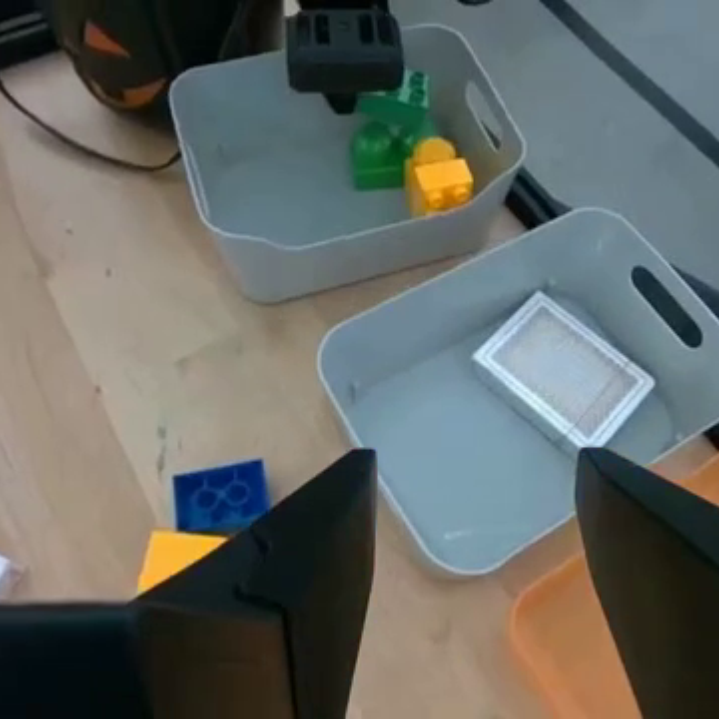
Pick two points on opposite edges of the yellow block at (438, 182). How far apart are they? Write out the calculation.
True span ≈ 3.0 cm
Opposite edges: (434, 162), (444, 211)
Apparent span = √((444 - 434)² + (211 - 162)²) = 50 px
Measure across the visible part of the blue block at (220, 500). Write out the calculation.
True span ≈ 4.6 cm
Opposite edges: (177, 508), (265, 492)
Apparent span = √((265 - 177)² + (508 - 492)²) = 89 px
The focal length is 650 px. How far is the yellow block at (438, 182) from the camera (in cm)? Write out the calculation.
Distance = focal length × true span / apparent span = 650 × 3.0 / 50 = 39.0 cm
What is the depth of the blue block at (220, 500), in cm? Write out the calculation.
Distance = focal length × true span / apparent span = 650 × 4.6 / 89 = 33.6 cm
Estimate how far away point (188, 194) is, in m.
0.455
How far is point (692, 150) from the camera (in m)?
1.683
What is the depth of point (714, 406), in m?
0.346
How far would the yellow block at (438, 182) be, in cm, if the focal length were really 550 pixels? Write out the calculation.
Distance = focal length × true span / apparent span = 550 × 3.0 / 50 = 33.0 cm
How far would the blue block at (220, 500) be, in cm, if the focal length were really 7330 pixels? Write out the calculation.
Distance = focal length × true span / apparent span = 7330 × 4.6 / 89 = 378.9 cm
